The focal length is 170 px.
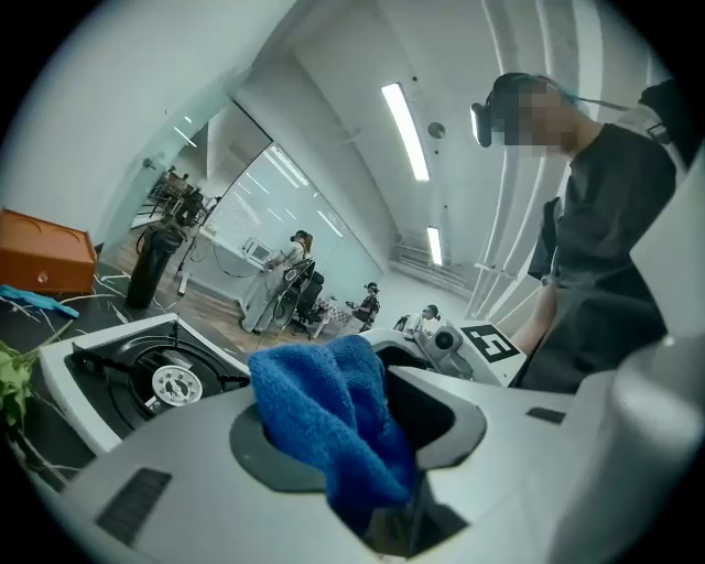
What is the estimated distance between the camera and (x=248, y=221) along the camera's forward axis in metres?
2.140

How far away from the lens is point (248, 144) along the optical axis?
5.915 ft

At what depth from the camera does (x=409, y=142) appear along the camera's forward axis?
4.935 ft

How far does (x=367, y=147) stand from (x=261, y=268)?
2.547 m

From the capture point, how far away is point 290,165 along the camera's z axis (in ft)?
7.149

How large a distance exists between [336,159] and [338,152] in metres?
0.122

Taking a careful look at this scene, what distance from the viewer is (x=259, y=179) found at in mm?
2005

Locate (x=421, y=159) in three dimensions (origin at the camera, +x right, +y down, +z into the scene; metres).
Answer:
(0.784, -1.499, 1.617)

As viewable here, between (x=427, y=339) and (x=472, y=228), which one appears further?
(x=472, y=228)

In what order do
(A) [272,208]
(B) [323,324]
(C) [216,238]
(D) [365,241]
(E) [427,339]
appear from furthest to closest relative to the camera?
1. (D) [365,241]
2. (B) [323,324]
3. (A) [272,208]
4. (C) [216,238]
5. (E) [427,339]

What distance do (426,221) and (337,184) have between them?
187.2 cm

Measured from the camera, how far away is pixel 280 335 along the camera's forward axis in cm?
241.3

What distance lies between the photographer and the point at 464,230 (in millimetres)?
2585

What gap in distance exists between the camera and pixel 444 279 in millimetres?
3646

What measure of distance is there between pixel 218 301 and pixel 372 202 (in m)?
3.358

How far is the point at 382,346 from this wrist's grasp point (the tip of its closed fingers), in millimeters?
38

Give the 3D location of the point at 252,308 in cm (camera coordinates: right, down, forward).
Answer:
(-134.9, 31.5, 197.7)

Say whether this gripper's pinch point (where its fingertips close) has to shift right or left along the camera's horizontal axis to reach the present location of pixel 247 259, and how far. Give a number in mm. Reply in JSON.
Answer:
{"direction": "left", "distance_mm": 1418}

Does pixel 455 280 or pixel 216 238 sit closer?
pixel 216 238

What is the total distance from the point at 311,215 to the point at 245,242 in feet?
3.971

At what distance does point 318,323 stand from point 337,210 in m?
2.243

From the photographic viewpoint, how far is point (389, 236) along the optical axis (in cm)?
416.0

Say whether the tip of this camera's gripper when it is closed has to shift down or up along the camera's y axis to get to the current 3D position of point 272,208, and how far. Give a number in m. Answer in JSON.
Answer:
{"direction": "up", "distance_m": 1.253}

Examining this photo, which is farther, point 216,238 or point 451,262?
point 451,262

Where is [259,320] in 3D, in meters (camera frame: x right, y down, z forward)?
(-1.269, 0.463, 2.000)

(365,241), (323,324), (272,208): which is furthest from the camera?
(365,241)

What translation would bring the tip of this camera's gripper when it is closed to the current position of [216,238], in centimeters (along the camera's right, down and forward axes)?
(-170.0, -62.4, 153.2)
